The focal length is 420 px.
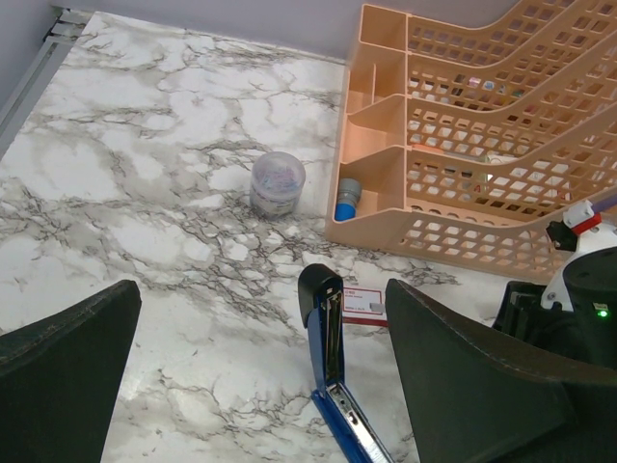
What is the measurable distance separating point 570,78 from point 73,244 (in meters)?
0.556

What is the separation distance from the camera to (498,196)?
513 mm

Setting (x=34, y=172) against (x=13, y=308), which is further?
(x=34, y=172)

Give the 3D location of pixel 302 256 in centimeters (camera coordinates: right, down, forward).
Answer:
(-0.8, 2.8, 47.0)

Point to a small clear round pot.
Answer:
(278, 183)

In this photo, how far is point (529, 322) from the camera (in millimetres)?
336

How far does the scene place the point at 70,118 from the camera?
0.501 metres

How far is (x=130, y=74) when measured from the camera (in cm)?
55.3

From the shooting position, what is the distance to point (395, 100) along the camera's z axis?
1.642 ft

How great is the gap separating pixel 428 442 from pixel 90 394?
89 mm

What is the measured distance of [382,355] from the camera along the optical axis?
433mm

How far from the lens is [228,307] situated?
425 millimetres

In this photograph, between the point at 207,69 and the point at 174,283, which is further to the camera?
the point at 207,69

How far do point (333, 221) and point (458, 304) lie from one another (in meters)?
0.171

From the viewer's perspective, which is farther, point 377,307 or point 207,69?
point 207,69

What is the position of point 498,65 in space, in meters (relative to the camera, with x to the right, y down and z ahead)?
(0.242, -0.212, 0.547)

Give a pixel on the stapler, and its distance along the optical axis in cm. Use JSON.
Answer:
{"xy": [329, 352], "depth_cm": 34.5}

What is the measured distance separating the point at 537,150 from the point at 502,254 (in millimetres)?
113

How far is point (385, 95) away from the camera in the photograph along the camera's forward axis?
57.4cm
